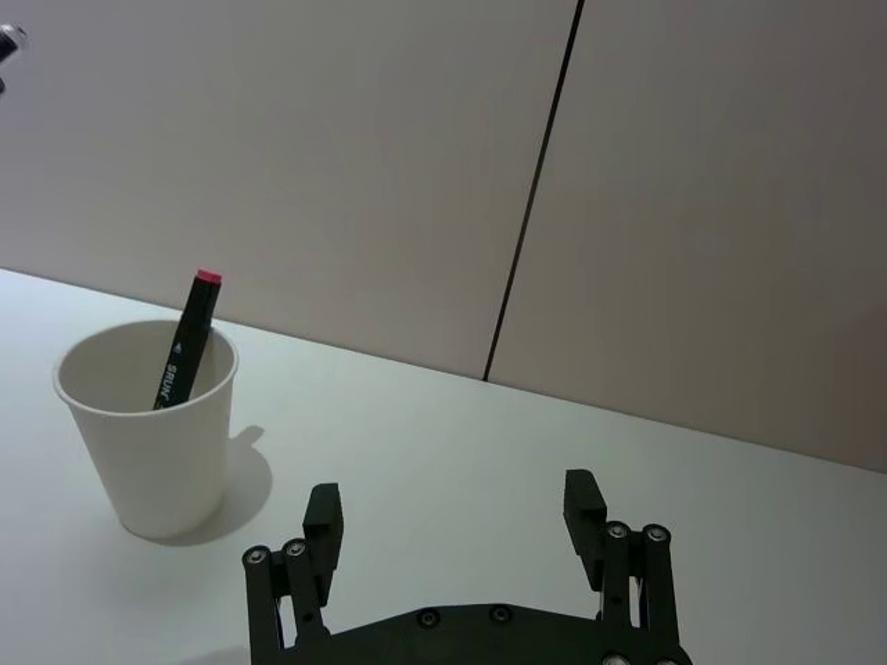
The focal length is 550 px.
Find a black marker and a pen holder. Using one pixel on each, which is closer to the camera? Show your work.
Black marker: pixel (183, 345), depth ≈ 31.4 cm
Pen holder: pixel (150, 431), depth ≈ 27.6 cm
Depths: 27.6 < 31.4
Closer to the camera: pen holder
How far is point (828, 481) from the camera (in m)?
0.491
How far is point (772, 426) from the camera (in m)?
0.503
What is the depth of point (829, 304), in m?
0.432
